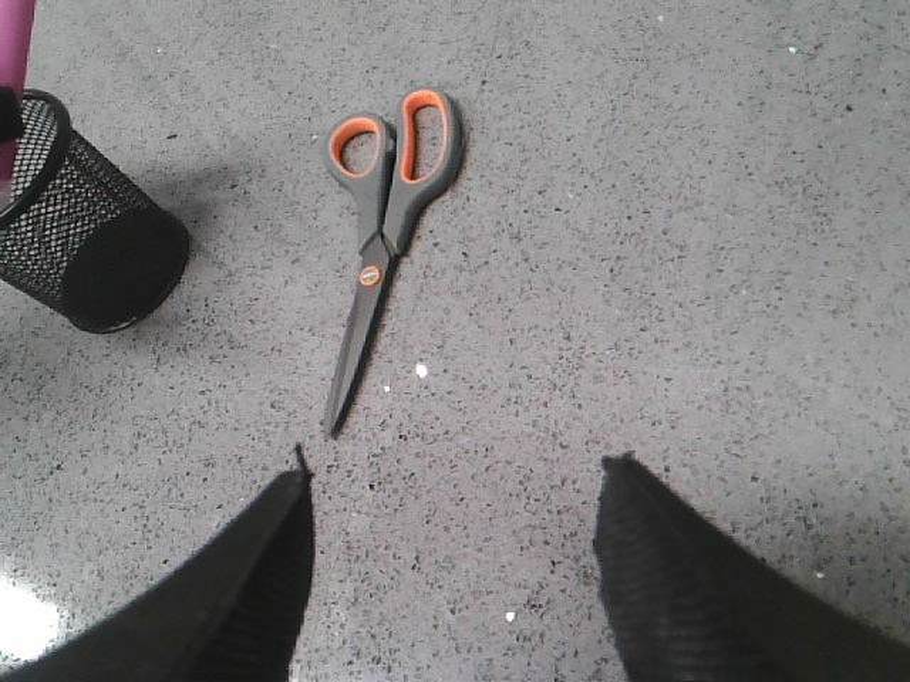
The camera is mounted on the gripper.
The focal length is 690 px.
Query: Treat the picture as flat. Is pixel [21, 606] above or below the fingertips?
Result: below
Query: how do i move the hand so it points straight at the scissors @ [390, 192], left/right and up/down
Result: left by 33 millimetres, then up by 10 millimetres
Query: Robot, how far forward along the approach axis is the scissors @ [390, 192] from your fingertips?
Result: 261 millimetres
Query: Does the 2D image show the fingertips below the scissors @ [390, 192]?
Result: yes
